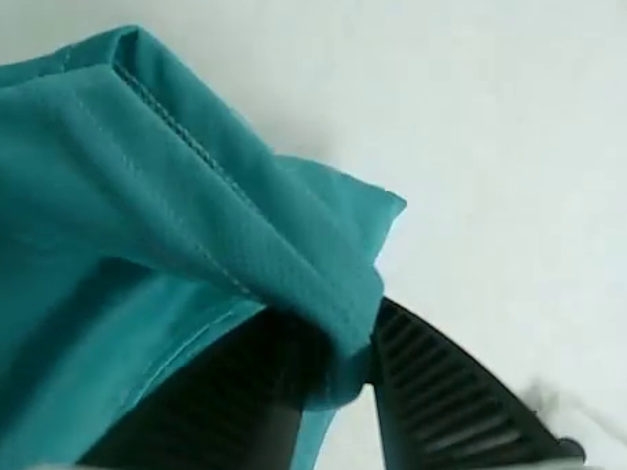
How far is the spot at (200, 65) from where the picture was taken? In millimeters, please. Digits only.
211
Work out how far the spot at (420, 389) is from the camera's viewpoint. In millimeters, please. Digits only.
100
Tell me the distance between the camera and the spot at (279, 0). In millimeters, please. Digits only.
219
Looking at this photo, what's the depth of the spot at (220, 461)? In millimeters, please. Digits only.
86
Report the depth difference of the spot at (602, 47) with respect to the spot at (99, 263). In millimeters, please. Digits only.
56
